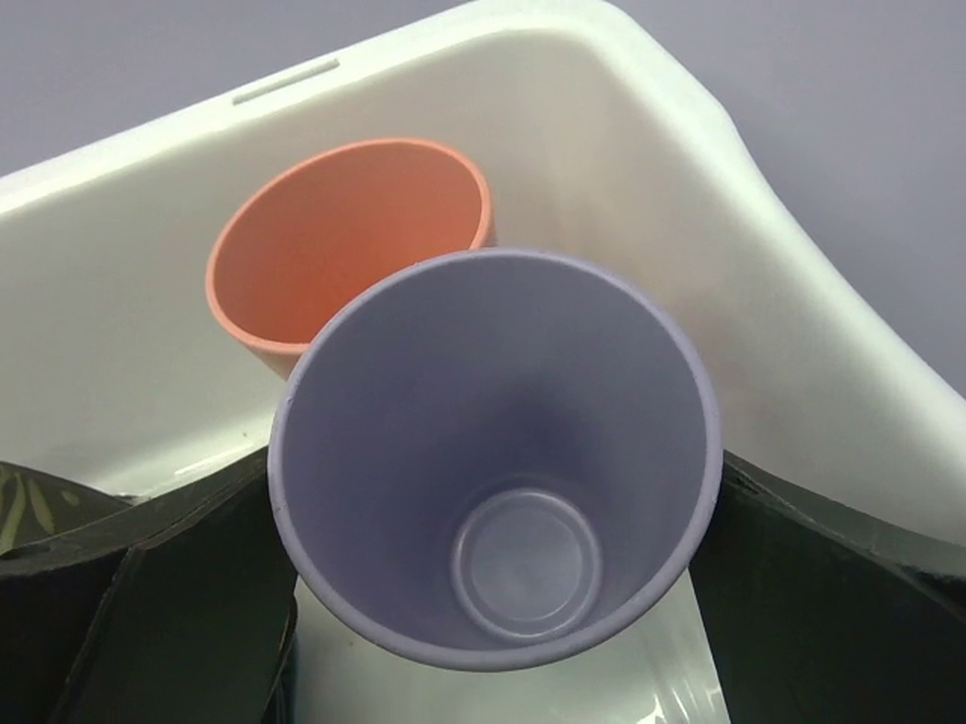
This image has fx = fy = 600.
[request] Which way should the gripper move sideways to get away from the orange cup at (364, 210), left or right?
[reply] right
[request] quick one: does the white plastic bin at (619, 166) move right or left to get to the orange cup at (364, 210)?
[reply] left
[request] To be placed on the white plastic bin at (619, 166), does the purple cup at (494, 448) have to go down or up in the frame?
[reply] up
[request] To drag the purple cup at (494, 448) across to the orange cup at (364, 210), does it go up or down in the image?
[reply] up
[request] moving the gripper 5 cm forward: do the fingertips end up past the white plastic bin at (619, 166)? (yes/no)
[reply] no
